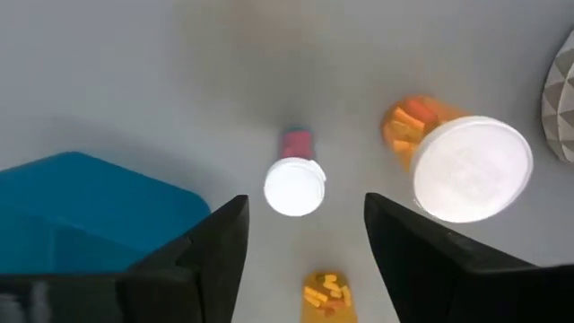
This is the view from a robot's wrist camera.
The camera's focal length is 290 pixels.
Query: To set a block down between the orange bottle located at 453,161 and the small white-capped bottle located at 294,183 in the image, which side of the orange bottle located at 453,161 should it go on, right or left?
Result: left
Query: Scanning the photo from the right edge inward, does the small white-capped bottle located at 294,183 show up later than the orange bottle located at 453,161?
Result: yes
